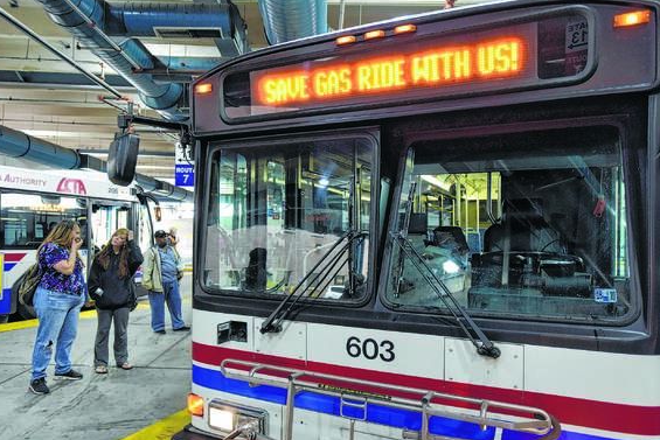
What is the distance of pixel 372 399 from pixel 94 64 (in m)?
10.9

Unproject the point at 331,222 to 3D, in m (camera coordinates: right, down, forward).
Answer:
(0.01, 0.01, 2.58)

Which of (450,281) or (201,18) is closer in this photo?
(450,281)

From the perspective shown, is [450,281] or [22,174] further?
[22,174]

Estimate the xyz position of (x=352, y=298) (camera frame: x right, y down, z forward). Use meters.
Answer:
(0.11, 0.39, 2.40)

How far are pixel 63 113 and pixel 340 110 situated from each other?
50.9 ft

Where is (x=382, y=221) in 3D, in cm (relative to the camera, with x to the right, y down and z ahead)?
(26, 1, 238)

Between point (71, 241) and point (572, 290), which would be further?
point (71, 241)

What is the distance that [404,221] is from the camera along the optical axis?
2400 mm

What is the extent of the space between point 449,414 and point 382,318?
56cm

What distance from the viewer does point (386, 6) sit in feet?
25.4

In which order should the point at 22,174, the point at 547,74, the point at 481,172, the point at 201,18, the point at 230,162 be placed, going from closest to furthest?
1. the point at 547,74
2. the point at 481,172
3. the point at 230,162
4. the point at 201,18
5. the point at 22,174

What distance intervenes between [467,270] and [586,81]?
97cm

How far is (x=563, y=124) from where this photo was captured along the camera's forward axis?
2101 mm

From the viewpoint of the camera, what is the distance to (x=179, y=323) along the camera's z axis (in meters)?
8.68

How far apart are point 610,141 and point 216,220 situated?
2058 mm

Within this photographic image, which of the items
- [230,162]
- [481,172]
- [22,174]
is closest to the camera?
[481,172]

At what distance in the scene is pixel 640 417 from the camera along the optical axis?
182cm

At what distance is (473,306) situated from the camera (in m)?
2.24

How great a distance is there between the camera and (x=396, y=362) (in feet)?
7.25

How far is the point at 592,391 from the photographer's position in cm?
188

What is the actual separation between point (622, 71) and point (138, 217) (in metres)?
12.2

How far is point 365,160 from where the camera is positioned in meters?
2.46
